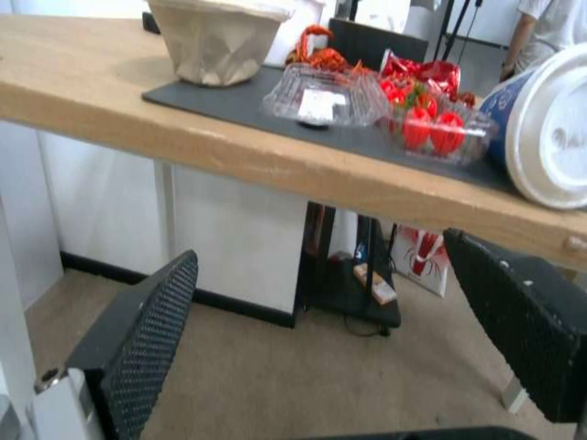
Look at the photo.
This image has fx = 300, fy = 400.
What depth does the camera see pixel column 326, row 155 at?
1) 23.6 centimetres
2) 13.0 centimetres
1)
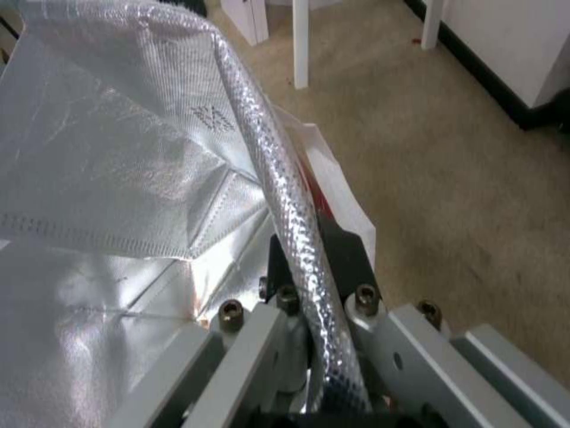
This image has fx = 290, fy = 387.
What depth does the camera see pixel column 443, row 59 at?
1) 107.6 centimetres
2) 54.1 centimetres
1)
